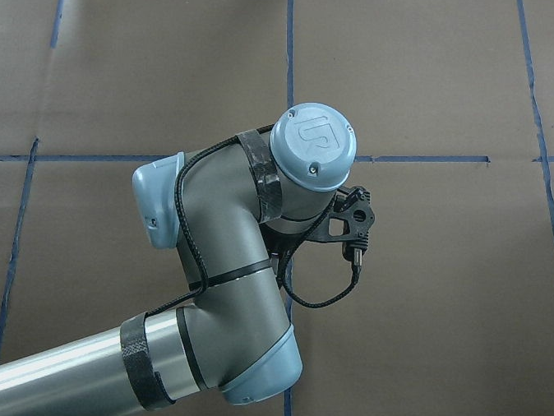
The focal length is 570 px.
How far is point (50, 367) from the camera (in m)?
0.463
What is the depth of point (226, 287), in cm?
47.7
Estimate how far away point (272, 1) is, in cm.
100.4
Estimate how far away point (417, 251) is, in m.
0.848
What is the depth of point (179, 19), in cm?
98.8
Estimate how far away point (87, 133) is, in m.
0.906
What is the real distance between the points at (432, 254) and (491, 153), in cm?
19.6
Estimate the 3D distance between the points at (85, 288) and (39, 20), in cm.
49.2
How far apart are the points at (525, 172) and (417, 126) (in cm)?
18.2
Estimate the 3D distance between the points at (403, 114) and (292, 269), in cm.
31.6
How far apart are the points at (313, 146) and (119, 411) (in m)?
0.272
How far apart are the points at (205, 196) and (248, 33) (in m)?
0.589
